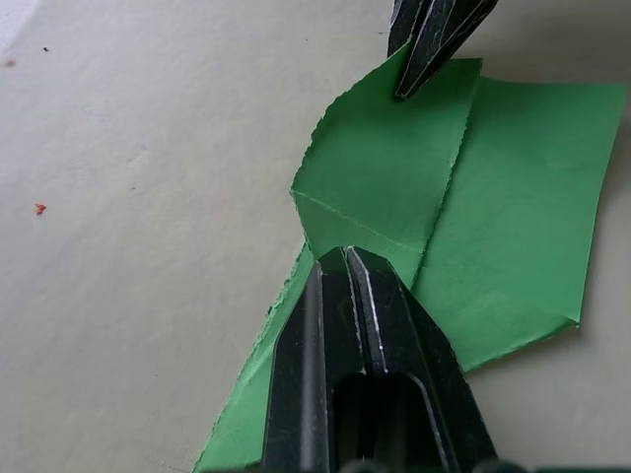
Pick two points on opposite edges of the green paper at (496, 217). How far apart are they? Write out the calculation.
Physical size: about 4.2 cm
Edge pixels: (444, 207), (591, 237)
Size in the image = sqrt((591 - 444)^2 + (237 - 207)^2) = 150 px
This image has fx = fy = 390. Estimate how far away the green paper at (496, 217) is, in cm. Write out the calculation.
Depth = focal length * physical size / size in the image = 390 * 4.2 / 150 = 10.9 cm
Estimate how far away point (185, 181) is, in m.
0.125
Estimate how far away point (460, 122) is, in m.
0.127
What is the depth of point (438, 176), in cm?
11.8
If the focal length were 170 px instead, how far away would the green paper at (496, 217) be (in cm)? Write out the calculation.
Depth = focal length * physical size / size in the image = 170 * 4.2 / 150 = 4.8 cm
